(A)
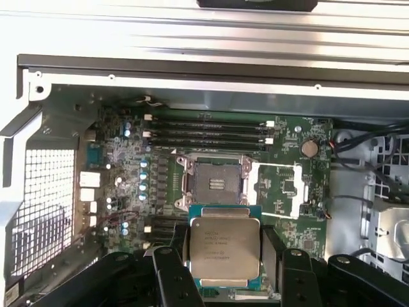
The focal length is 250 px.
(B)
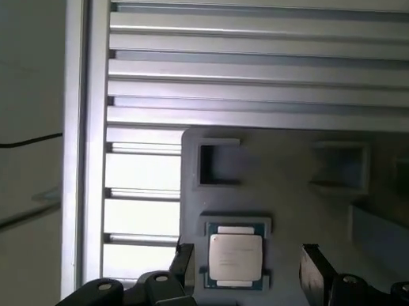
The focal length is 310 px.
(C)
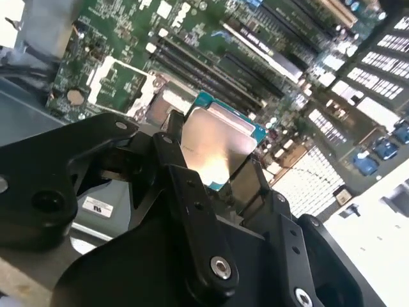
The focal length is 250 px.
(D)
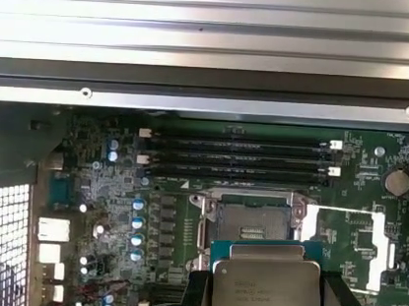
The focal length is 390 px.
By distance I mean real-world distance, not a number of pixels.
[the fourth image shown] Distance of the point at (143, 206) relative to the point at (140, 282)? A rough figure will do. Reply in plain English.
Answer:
The straight-line distance between the point at (140, 282) and the point at (143, 206) is 63 mm.
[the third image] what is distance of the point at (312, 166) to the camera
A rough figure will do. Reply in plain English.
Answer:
The point at (312, 166) appears at a camera distance of 300 mm.
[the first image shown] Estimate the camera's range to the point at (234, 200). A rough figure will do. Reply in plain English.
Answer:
The point at (234, 200) sits 317 mm from the camera.
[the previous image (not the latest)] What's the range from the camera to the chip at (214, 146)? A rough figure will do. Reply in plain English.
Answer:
The chip at (214, 146) is at a depth of 138 mm.
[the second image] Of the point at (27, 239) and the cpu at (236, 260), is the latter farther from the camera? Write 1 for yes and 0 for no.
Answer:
0
